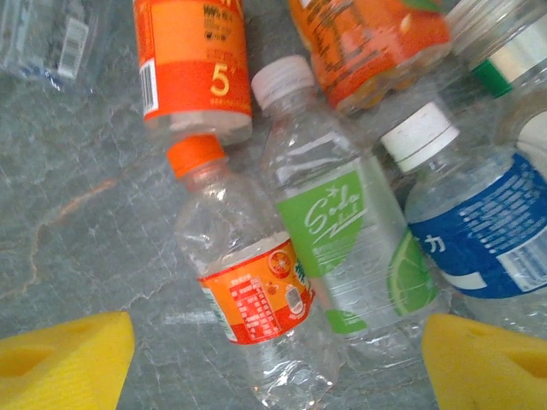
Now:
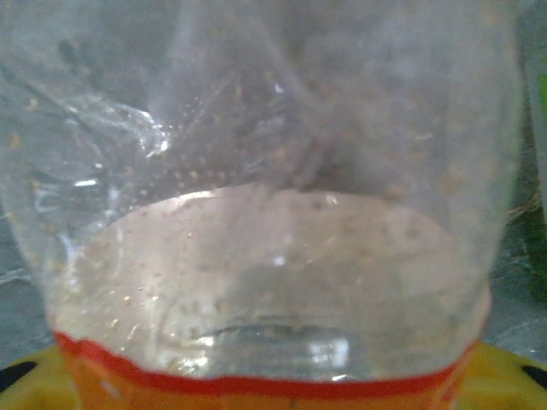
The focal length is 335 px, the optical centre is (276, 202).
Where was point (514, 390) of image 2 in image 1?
on the gripper
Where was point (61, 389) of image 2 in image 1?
on the gripper
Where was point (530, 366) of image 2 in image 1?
on the gripper
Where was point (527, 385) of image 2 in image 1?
on the gripper
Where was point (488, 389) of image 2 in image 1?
on the gripper
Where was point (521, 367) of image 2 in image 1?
on the gripper
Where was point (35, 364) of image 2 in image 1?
on the gripper
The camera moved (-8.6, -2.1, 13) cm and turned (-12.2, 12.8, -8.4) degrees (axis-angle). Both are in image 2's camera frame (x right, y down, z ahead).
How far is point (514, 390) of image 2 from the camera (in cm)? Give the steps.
In image 1: it moves with the camera, so can't triangulate
Depth ~ 5.7 cm
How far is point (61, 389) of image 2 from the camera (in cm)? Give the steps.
In image 1: it moves with the camera, so can't triangulate
Depth ~ 5.8 cm
